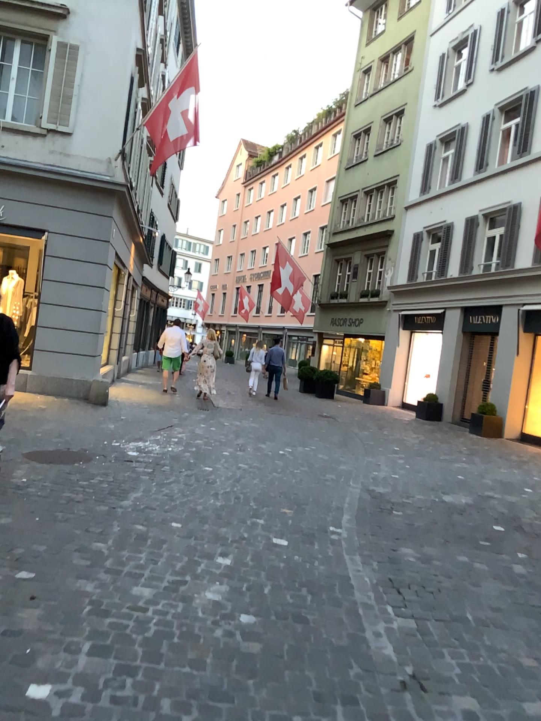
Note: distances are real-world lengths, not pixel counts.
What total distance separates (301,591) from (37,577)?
4.72 ft

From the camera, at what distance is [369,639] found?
2965mm

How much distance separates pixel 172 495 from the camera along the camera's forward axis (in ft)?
16.3

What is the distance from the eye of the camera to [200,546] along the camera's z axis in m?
3.88

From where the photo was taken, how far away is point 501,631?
3266 millimetres

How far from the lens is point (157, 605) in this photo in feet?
9.61

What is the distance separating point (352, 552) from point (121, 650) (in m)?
2.20

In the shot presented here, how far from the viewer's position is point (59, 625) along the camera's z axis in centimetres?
258

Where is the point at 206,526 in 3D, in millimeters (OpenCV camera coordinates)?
(-461, 1258, 4316)

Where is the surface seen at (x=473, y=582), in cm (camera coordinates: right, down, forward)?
(135, 153, 397)

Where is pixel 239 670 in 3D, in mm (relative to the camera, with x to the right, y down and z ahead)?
(-124, 1318, 2479)

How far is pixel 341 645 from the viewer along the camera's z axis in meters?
2.86

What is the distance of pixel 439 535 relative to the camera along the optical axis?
4996 millimetres

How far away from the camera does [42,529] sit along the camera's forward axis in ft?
12.3
